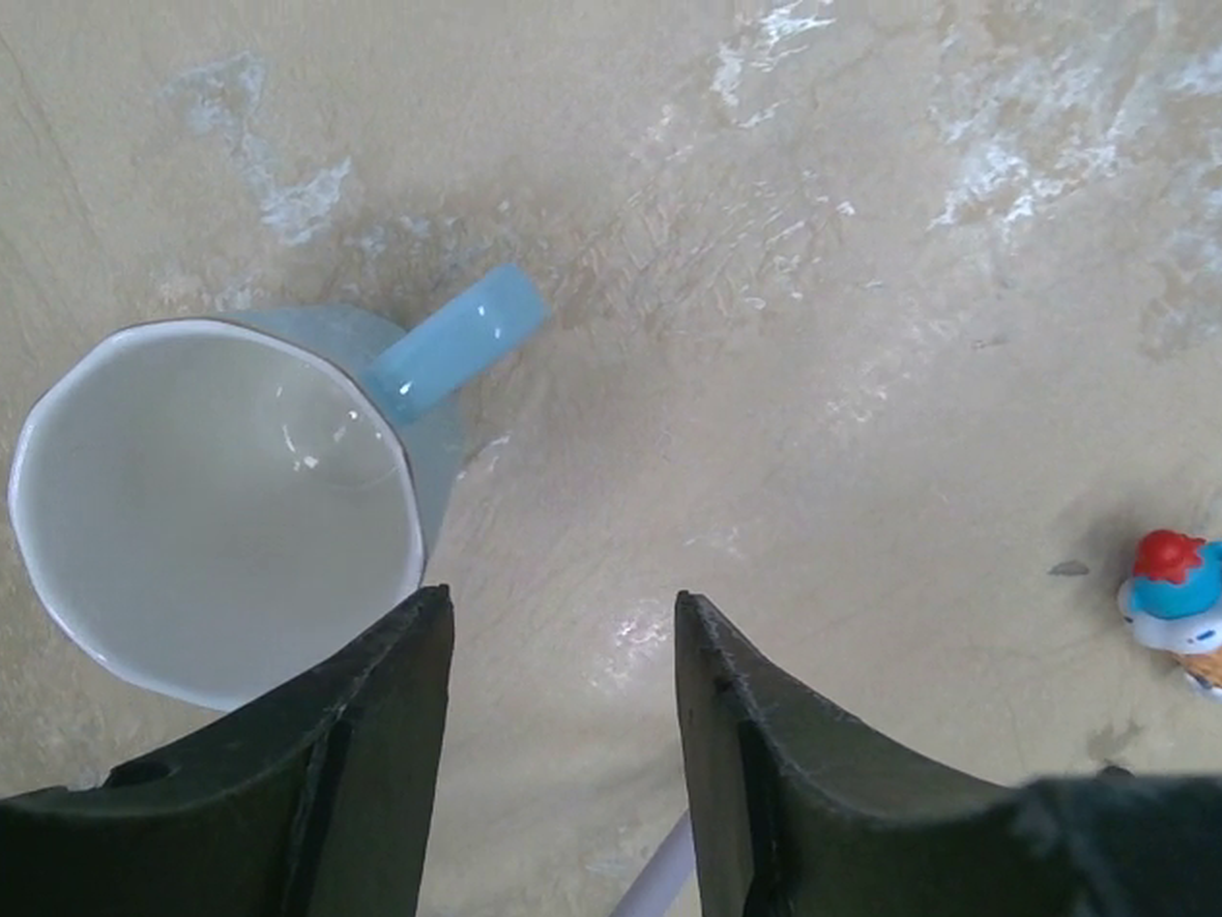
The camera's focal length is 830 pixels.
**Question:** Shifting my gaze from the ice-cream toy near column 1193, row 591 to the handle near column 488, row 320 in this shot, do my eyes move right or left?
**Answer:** left

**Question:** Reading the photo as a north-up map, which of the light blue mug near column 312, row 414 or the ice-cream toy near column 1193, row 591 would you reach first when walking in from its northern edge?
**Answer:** the light blue mug

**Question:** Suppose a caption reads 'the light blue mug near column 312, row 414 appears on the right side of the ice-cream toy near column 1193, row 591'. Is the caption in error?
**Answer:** yes

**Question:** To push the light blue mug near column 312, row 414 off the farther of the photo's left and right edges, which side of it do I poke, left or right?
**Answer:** left

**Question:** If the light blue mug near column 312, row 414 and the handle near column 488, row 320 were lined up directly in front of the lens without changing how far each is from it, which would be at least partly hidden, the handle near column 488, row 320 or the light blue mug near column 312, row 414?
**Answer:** the light blue mug

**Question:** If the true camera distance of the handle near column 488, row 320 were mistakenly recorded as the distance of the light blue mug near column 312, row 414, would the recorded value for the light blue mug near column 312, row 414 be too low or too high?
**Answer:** too low

